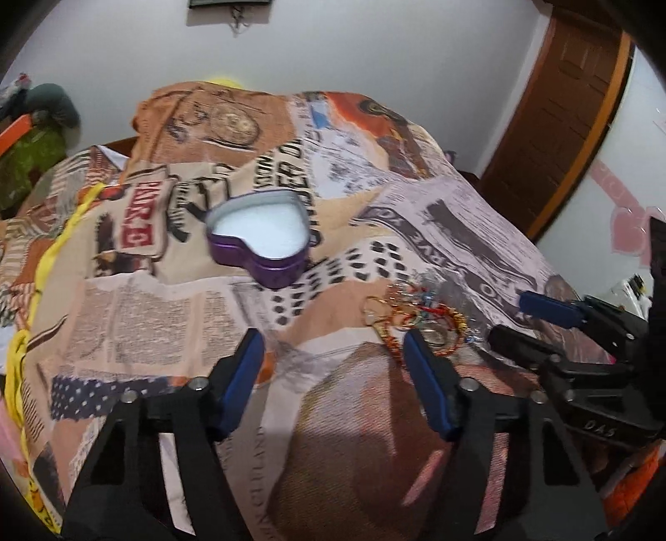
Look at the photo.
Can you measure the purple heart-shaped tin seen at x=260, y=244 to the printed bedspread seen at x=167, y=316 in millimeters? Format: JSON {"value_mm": 101}
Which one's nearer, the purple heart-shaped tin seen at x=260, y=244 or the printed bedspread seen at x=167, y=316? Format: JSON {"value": "printed bedspread"}
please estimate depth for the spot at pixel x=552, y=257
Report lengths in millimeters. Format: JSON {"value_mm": 889}
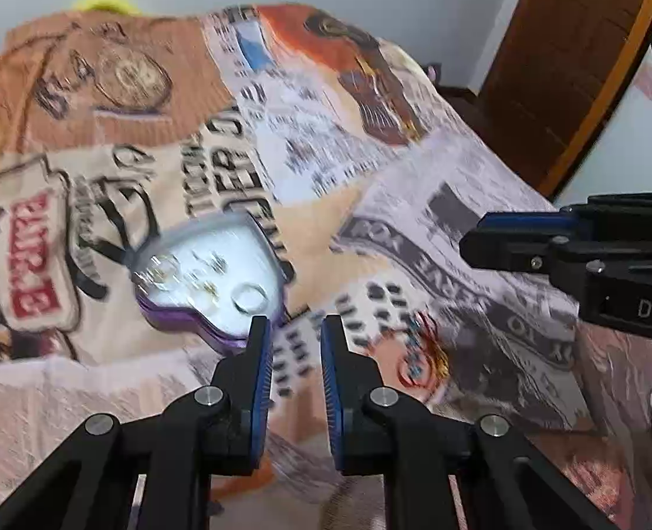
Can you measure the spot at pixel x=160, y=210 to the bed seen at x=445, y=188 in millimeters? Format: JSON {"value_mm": 260}
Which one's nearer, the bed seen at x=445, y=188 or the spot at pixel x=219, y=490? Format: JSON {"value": "spot at pixel x=219, y=490"}
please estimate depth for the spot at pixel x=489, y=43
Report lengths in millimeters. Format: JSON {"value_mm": 1737}
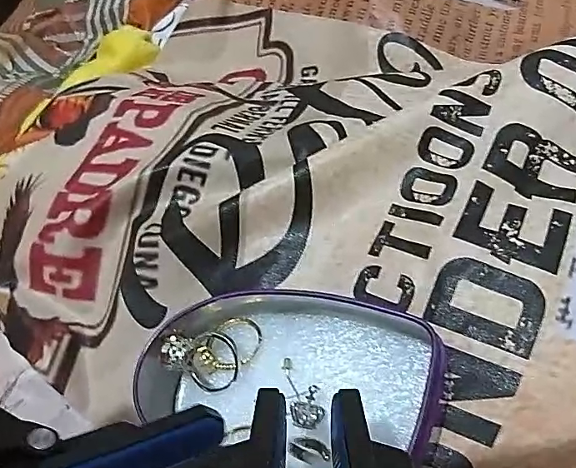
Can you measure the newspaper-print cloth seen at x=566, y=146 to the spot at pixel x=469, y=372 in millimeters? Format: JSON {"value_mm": 103}
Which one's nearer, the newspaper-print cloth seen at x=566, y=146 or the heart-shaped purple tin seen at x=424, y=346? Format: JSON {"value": "heart-shaped purple tin"}
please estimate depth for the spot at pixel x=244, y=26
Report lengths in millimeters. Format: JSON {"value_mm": 382}
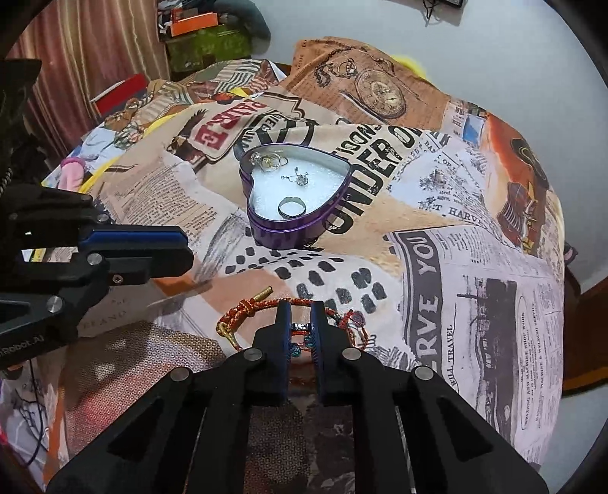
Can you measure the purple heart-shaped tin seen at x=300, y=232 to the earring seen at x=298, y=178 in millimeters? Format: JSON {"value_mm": 55}
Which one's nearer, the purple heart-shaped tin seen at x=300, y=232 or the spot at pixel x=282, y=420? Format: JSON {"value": "spot at pixel x=282, y=420"}
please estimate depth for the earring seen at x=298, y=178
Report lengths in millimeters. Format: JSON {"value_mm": 201}
